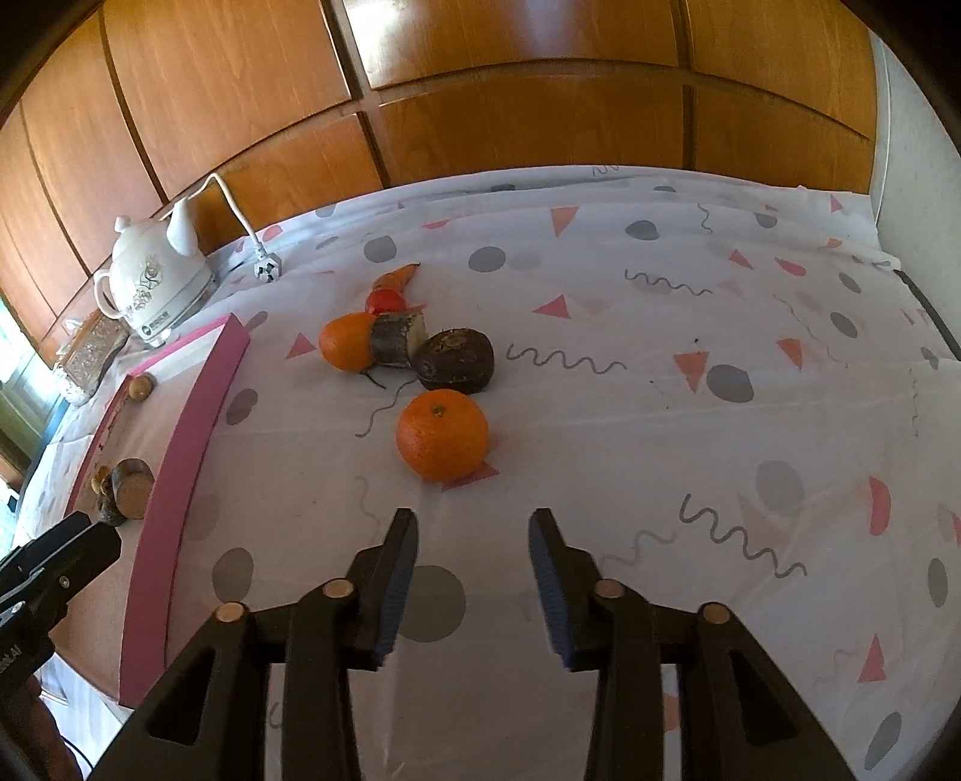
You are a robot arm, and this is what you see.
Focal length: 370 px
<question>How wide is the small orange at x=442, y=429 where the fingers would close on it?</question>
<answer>1.5 inches</answer>
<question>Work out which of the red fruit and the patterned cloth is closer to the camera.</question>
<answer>The patterned cloth</answer>
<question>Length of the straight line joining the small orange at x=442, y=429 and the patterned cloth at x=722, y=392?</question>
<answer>5.8 inches</answer>
